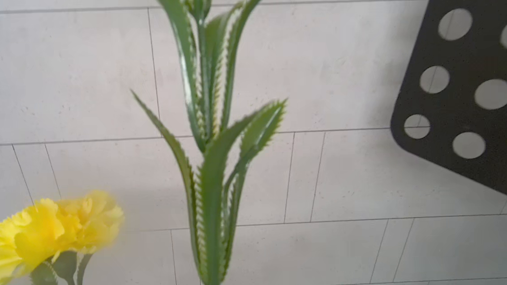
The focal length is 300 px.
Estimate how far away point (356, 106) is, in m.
0.338
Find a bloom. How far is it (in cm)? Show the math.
Pixel: (78, 225)
Edge pixels: (34, 204), (55, 258)
Apparent size = √((55 − 34)² + (258 − 204)²) = 58 px
Actual size ≈ 2.7 cm
Depth = focal length × actual size / apparent size = 300 × 2.7 / 58 = 14.0 cm
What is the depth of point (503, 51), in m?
0.224
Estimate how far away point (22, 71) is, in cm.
30.6
